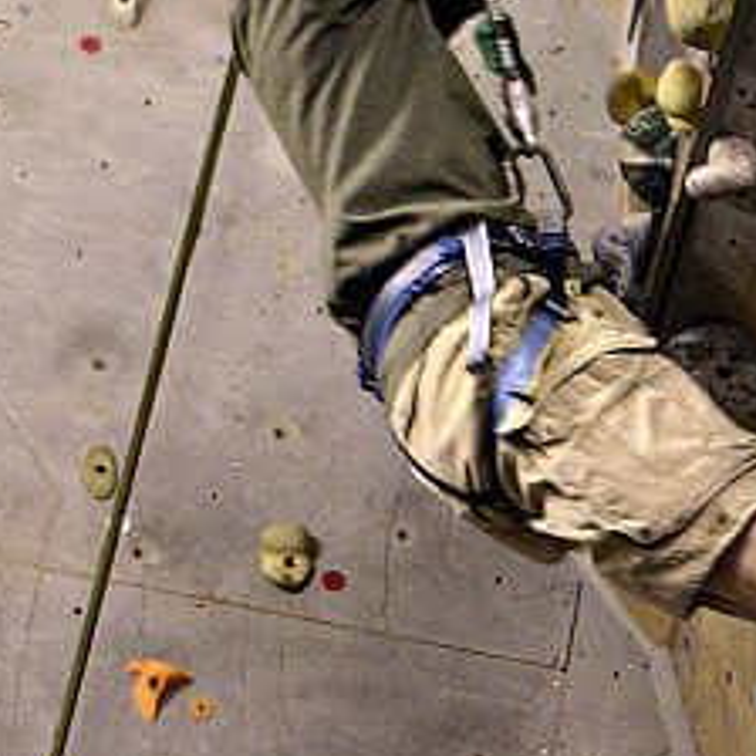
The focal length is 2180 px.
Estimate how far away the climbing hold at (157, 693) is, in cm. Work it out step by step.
Endpoints: (153, 659), (153, 721)
Physical size ~ 10.0 cm
Size in the image = 721 - 659 = 62 px
Distance = focal length * physical size / size in the image = 2180 * 10.0 / 62 = 351.6 cm
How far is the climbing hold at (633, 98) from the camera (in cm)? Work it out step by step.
Endpoints: (625, 69), (625, 126)
Physical size ~ 8.1 cm
Size in the image = 126 - 69 = 57 px
Distance = focal length * physical size / size in the image = 2180 * 8.1 / 57 = 309.8 cm
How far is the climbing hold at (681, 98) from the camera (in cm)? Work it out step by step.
Endpoints: (681, 57), (681, 131)
Physical size ~ 9.4 cm
Size in the image = 131 - 57 = 74 px
Distance = focal length * physical size / size in the image = 2180 * 9.4 / 74 = 276.9 cm
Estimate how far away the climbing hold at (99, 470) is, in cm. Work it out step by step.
Endpoints: (100, 445), (100, 502)
Physical size ~ 9.4 cm
Size in the image = 502 - 445 = 57 px
Distance = focal length * physical size / size in the image = 2180 * 9.4 / 57 = 359.5 cm
